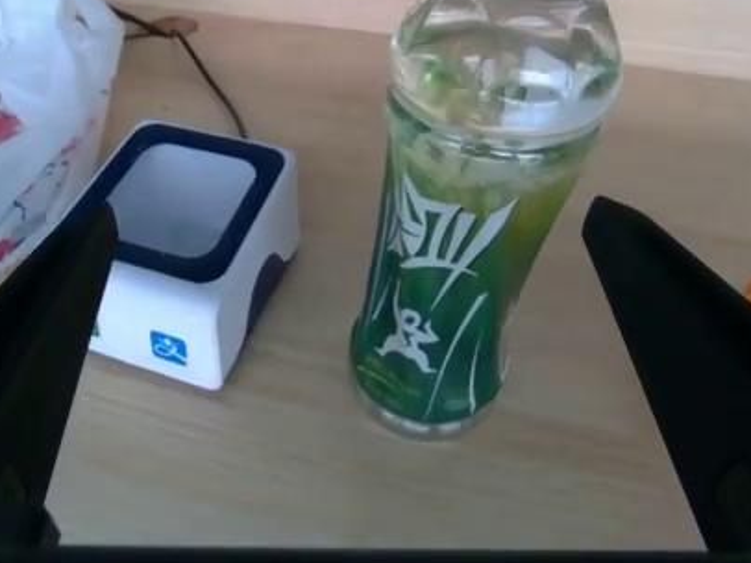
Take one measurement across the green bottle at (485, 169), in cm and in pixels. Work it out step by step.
Real span ≈ 5.7 cm
Opposite edges: (386, 156), (575, 181)
Span in the image = √((575 - 386)² + (181 - 156)²) = 191 px
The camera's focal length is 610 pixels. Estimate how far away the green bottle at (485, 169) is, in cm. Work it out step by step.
Distance = focal length · real span / span in the image = 610 · 5.7 / 191 = 18.2 cm
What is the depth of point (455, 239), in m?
0.193
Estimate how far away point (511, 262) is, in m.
0.201
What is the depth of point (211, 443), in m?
0.276
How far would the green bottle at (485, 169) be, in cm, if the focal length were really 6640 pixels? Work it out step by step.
Distance = focal length · real span / span in the image = 6640 · 5.7 / 191 = 198.2 cm
